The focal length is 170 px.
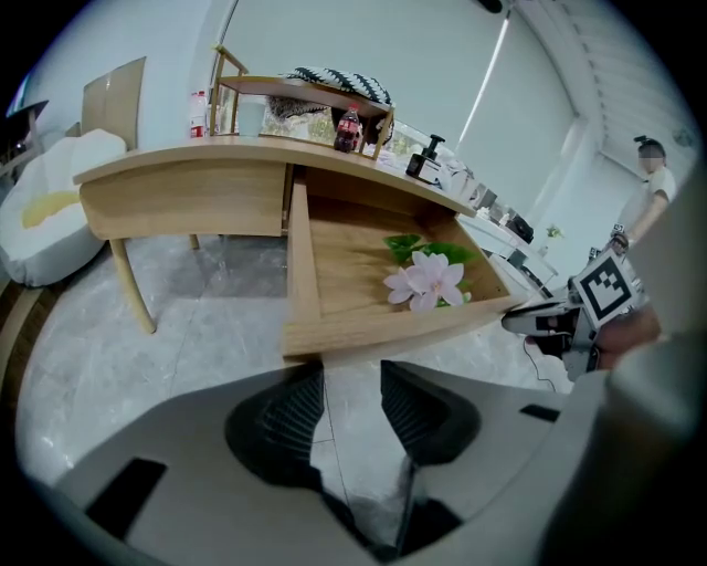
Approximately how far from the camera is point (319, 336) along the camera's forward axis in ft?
0.281

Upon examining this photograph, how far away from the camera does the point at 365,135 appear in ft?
2.322

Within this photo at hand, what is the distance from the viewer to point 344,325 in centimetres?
9.1

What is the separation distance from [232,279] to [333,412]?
547mm

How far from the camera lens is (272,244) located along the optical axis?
28.79 inches

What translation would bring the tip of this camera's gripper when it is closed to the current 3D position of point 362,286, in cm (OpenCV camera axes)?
(0.6, -4.9, 10.2)

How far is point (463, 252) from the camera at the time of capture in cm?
21.8

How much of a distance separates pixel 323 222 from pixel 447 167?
4.114 ft

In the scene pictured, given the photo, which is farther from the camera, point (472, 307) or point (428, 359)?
point (428, 359)

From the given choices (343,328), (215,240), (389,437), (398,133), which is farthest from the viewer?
(398,133)

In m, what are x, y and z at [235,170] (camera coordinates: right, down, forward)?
(-0.152, -0.147, 0.167)

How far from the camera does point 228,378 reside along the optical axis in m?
0.324

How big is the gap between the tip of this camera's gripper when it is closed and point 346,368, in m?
0.389

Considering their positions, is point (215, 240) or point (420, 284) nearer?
point (420, 284)

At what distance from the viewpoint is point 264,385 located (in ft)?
0.218

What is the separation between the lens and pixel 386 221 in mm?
341

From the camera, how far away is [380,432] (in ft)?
1.106

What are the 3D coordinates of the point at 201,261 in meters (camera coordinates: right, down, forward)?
(-0.608, -0.088, 0.537)

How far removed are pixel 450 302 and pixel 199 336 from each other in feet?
1.928

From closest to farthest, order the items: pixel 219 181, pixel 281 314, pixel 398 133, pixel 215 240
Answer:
1. pixel 219 181
2. pixel 281 314
3. pixel 215 240
4. pixel 398 133

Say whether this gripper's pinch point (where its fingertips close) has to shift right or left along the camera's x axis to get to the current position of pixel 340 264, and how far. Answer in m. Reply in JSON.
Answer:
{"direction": "left", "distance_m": 0.024}

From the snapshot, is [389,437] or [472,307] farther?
[389,437]

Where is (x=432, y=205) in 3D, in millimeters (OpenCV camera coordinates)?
(207, -202, 384)

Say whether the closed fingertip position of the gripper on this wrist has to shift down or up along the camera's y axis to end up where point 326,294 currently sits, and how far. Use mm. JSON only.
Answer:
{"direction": "up", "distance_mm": 41}

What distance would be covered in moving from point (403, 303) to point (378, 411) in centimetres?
35.5

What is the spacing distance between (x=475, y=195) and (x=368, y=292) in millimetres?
1494

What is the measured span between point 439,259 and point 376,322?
12.8cm
